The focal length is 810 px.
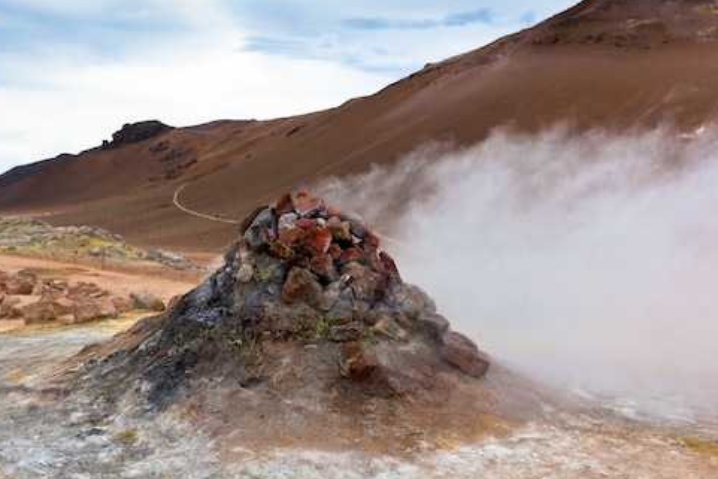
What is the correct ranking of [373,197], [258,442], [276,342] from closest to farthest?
[258,442]
[276,342]
[373,197]

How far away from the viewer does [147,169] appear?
199 feet

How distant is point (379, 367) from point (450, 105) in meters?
30.3

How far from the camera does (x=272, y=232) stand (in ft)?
20.3

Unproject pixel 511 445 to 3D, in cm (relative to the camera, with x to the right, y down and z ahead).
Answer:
(92, 125, 488)

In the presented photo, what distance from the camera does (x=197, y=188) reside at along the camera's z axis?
4016 cm

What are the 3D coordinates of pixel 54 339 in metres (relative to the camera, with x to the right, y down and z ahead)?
(-3.07, 1.01, 8.24)

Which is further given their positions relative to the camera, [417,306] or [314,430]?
[417,306]

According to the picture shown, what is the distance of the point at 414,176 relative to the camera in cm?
2887

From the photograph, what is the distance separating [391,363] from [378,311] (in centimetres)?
46

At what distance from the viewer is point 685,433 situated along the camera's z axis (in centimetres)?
519

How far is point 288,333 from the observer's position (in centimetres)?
571

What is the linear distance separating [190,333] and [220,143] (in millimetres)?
55954

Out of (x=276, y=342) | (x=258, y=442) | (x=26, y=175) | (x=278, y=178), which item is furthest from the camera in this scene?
(x=26, y=175)

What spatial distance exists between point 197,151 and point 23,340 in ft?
177

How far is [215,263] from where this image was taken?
20474 millimetres

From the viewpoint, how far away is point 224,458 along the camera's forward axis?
4.60 m

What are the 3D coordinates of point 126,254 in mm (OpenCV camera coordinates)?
(-5659, 364, 19852)

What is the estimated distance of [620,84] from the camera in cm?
3136

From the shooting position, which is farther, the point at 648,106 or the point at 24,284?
the point at 648,106

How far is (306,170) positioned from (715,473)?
31.1 metres

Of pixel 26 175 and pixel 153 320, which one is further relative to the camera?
pixel 26 175

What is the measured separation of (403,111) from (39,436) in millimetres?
33824
